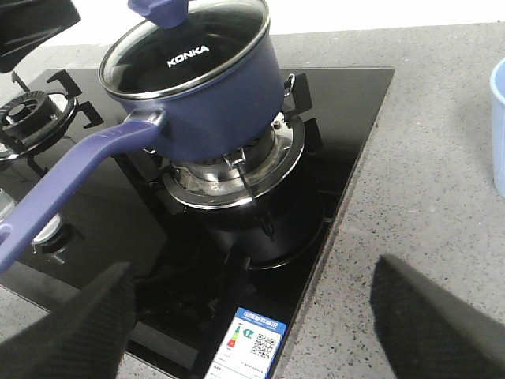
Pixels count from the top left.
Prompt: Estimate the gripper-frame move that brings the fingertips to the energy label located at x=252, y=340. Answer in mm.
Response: Left 1 mm, down 152 mm, forward 142 mm

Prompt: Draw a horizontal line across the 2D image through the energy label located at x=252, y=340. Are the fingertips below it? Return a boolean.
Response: False

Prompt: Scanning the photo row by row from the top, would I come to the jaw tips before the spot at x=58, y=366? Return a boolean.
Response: True

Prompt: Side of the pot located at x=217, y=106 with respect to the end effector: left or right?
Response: Left

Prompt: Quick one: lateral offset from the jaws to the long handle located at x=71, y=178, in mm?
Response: Left 115 mm

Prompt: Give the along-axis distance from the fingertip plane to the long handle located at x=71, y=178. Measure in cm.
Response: Approx. 13.4 cm

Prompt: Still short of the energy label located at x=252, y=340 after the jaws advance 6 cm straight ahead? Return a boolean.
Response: True

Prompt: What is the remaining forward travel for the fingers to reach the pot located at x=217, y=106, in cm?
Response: Approx. 22.7 cm

